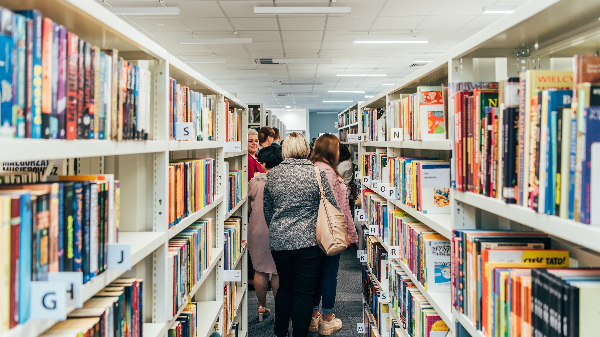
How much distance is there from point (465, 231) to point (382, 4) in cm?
480

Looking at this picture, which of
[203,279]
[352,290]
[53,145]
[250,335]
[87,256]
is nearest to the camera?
[53,145]

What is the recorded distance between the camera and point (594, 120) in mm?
678

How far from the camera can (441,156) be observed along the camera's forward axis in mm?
2096

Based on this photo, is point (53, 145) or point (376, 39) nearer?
point (53, 145)

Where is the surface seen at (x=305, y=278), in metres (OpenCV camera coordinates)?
(0.04, 0.71, 2.54)

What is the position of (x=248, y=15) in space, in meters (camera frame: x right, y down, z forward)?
(-0.75, -2.24, 5.77)

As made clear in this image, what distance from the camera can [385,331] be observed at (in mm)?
2449

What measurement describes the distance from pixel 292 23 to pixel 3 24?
5.84m

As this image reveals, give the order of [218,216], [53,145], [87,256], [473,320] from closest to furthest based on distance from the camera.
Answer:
[53,145], [87,256], [473,320], [218,216]

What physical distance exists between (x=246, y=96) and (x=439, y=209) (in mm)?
13390

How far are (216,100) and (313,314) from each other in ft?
6.61

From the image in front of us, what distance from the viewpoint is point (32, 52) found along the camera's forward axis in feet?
2.23

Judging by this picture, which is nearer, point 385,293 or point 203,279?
point 203,279

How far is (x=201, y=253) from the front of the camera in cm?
184

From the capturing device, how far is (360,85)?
12.1 metres

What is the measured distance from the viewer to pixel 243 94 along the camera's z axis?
46.0 ft

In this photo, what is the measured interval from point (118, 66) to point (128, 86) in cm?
7

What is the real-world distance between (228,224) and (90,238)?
1866 millimetres

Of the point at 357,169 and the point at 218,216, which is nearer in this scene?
the point at 218,216

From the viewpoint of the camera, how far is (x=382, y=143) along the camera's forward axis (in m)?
2.66

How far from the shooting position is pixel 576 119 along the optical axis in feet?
2.35

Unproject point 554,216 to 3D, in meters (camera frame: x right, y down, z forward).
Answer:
(0.51, 0.10, 0.79)
